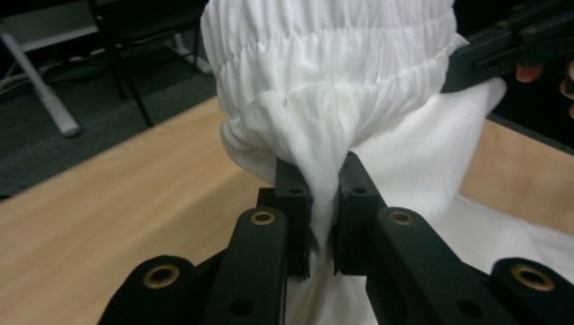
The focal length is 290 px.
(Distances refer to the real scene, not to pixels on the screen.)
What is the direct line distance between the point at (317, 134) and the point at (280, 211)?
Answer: Looks like 0.029 m.
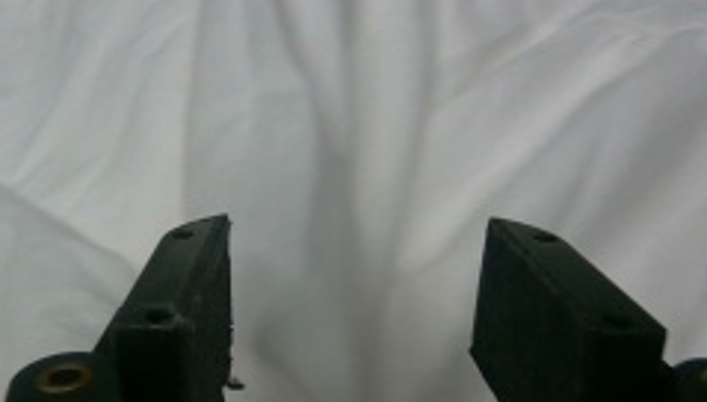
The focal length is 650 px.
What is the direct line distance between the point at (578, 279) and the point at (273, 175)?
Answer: Looks like 0.153 m.
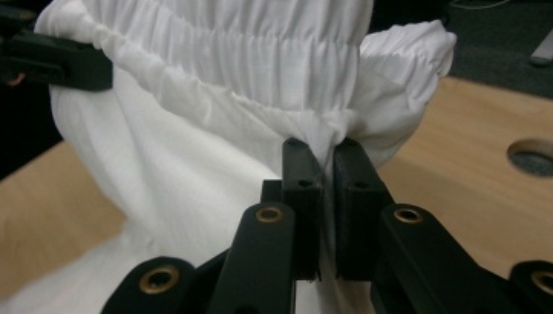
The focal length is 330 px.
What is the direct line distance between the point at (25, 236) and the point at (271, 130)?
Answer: Looks like 0.420 m.
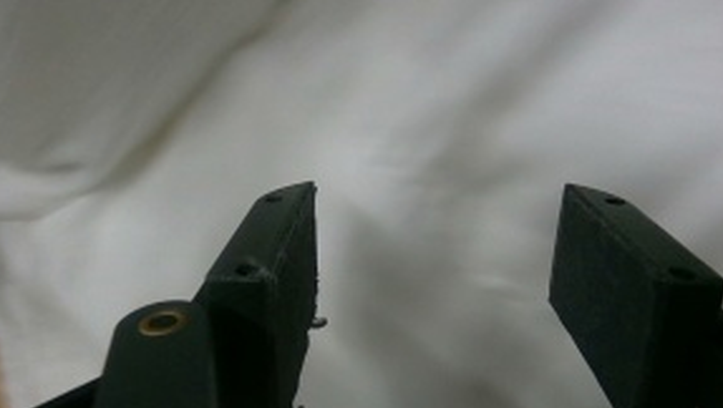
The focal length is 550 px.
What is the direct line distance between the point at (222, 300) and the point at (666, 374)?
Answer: Looks like 0.060 m.
